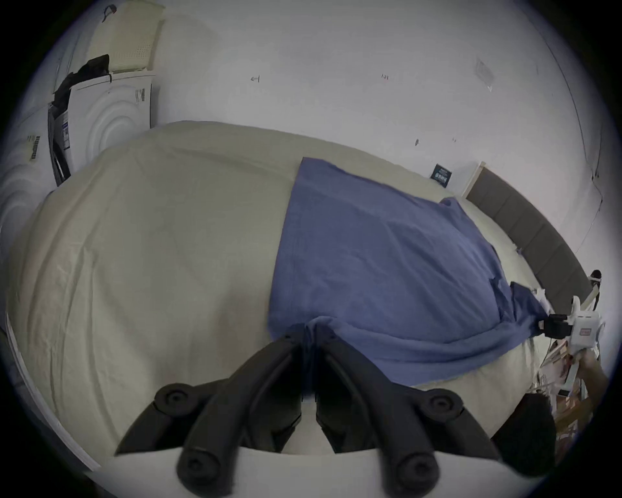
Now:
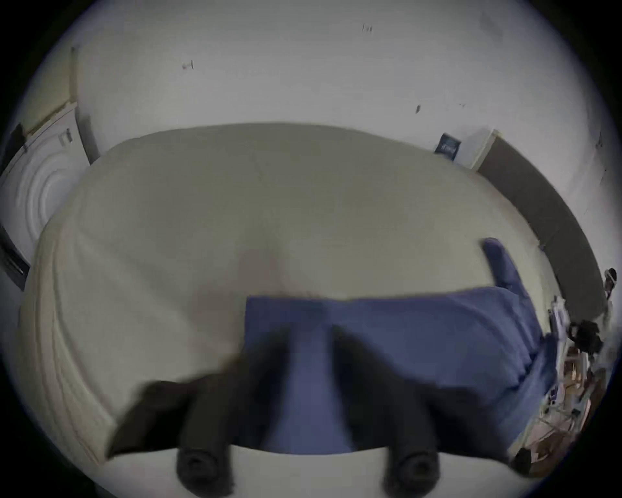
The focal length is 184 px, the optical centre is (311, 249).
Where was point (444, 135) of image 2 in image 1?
[437, 165]
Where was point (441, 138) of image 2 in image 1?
[435, 167]
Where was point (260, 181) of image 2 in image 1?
[307, 157]
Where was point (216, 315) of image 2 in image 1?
[290, 181]
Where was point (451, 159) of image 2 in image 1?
[443, 186]
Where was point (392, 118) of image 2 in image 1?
[394, 150]
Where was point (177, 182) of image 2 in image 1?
[255, 146]
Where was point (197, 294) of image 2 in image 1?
[280, 175]
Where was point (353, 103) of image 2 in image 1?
[367, 135]
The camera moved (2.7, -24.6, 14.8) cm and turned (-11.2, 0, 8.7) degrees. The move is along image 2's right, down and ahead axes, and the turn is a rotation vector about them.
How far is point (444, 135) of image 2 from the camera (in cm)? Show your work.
Same point in image 1: (437, 165)
Lens distortion: too large to triangulate
Estimated depth ~ 68.2 cm
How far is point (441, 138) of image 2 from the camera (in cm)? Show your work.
Same point in image 1: (435, 167)
Lens distortion: too large to triangulate
Estimated depth ~ 69.7 cm
